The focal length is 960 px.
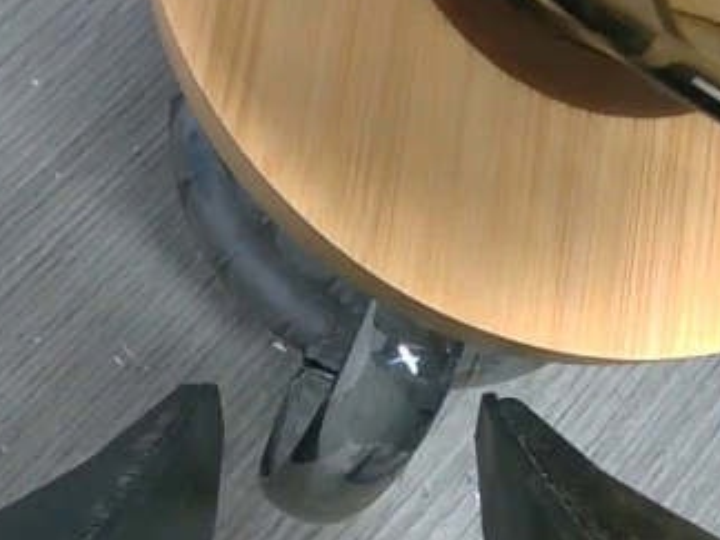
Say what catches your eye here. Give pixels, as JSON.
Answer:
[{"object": "glass handle", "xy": [350, 430]}]

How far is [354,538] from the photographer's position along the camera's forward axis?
0.684 ft

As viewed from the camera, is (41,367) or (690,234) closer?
(690,234)

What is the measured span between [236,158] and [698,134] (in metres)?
0.057

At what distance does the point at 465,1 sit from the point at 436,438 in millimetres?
122

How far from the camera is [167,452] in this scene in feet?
0.366

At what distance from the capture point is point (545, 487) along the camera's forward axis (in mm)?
100

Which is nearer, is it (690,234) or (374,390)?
(690,234)

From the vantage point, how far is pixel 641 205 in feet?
0.381

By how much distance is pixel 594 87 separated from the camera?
0.380 feet

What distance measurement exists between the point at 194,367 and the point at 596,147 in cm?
11.7

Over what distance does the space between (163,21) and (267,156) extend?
0.021 metres

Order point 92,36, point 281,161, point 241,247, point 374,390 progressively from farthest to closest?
point 92,36 → point 241,247 → point 374,390 → point 281,161

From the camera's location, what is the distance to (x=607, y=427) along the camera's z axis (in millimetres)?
224

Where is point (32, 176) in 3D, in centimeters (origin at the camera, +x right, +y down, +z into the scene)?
(-7.1, -2.0, 20.7)

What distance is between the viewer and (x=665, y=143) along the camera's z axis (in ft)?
0.387

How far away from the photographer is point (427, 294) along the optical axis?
0.110 meters

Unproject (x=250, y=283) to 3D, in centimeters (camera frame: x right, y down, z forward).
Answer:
(-2.2, 0.3, 19.0)
